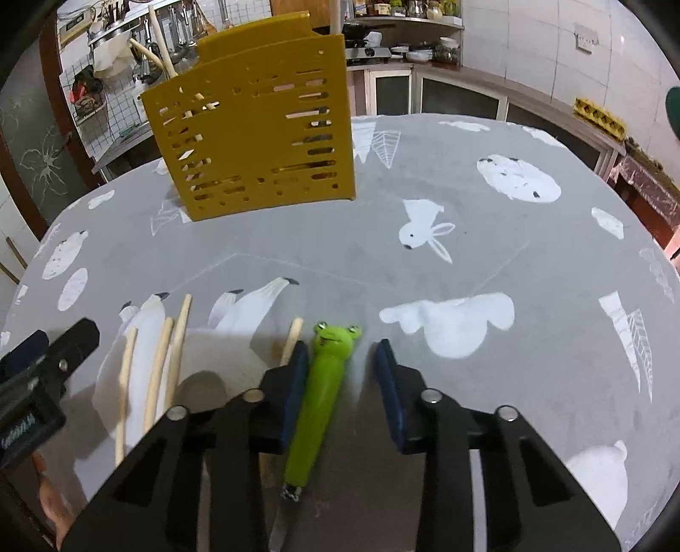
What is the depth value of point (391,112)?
Looking through the camera, point (391,112) is about 45.9 in away.
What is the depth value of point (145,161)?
Looking through the camera, point (145,161) is about 28.8 in away.
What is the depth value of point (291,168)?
Looking through the camera, point (291,168) is about 7.1 in away.
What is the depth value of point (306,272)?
Looking through the camera, point (306,272) is about 6.2 in away.
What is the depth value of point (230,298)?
Looking through the camera, point (230,298) is about 5.9 in away.
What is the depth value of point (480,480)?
Looking through the camera, point (480,480) is about 3.1 in away.
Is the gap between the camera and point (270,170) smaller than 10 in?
yes
